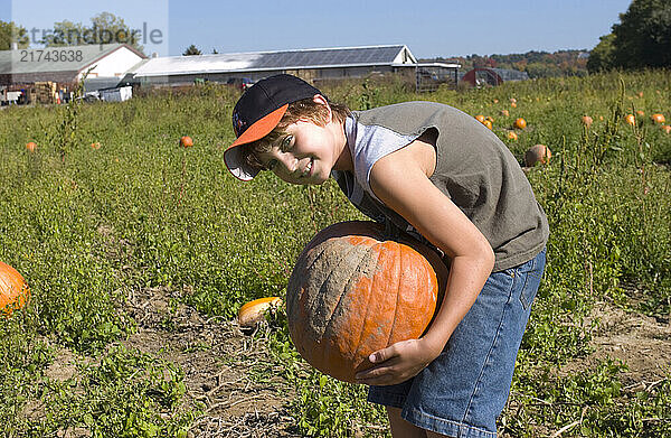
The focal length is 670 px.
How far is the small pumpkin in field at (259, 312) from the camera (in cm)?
428.9
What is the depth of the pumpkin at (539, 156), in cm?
885.2
